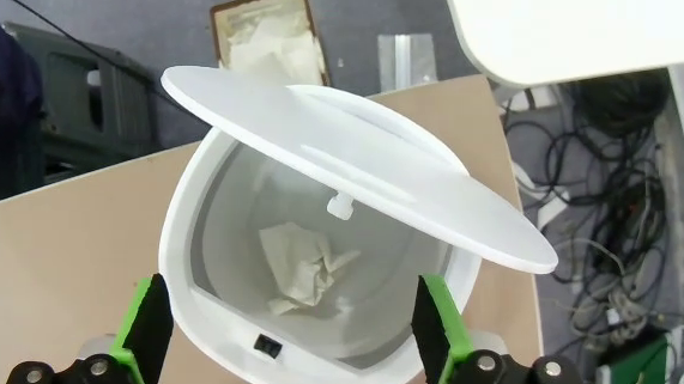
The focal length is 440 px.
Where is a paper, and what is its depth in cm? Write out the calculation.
Location: (304, 266)
Edge pixels: (271, 270), (354, 259)
Apparent size = sqrt((354 - 271)^2 + (270 - 259)^2) = 84 px
Actual size ≈ 5.9 cm
Depth = focal length * actual size / apparent size = 440 * 5.9 / 84 = 30.9 cm
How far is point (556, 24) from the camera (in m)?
0.296
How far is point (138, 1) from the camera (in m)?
1.284
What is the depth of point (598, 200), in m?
1.062
